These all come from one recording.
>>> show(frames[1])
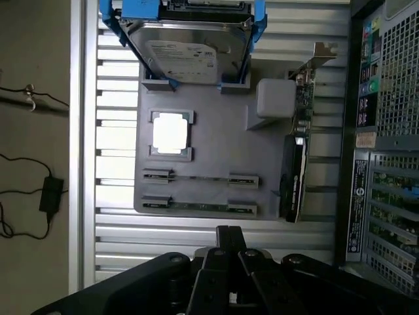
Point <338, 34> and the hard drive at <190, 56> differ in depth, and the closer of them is the hard drive at <190, 56>.
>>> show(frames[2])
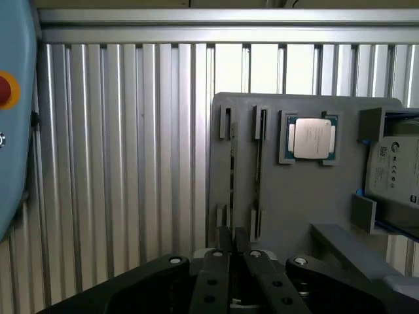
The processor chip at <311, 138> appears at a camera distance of 0.269 m.
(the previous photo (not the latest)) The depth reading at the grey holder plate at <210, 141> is 0.333 m.
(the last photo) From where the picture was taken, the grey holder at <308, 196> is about 0.288 m away.
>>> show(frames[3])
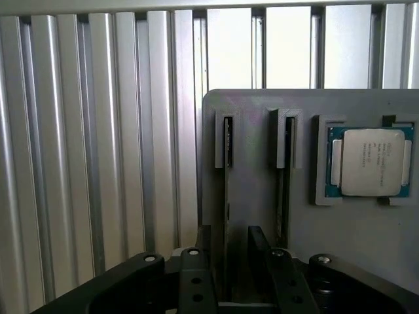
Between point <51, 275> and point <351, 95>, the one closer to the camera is point <351, 95>.
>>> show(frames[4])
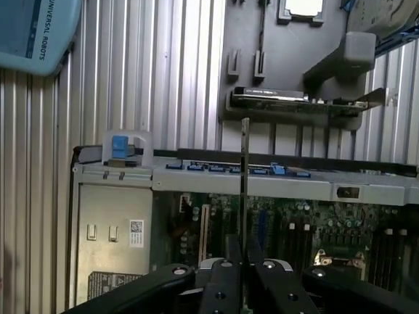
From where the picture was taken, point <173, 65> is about 0.414 m away.
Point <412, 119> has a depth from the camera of 0.412 m.
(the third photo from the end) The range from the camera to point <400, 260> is 0.302 m.
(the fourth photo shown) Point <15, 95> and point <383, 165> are 0.537 m apart.
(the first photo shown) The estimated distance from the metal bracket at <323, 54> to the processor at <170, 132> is 0.188 m.
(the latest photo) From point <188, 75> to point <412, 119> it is 0.336 m.
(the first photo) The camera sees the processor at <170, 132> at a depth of 0.321 m.
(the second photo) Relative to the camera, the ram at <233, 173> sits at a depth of 0.286 m.
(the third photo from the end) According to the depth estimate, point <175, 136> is 0.296 m from the camera.
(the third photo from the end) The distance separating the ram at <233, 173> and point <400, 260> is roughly 0.228 m.
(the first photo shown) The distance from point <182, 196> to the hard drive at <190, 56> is 0.175 m.
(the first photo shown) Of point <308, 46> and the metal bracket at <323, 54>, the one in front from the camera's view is the metal bracket at <323, 54>.
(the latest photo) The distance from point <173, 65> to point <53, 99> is 0.182 m.
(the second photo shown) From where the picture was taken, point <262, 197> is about 0.289 m away.
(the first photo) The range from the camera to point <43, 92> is 1.229 m.
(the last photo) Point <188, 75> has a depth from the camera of 0.414 m.
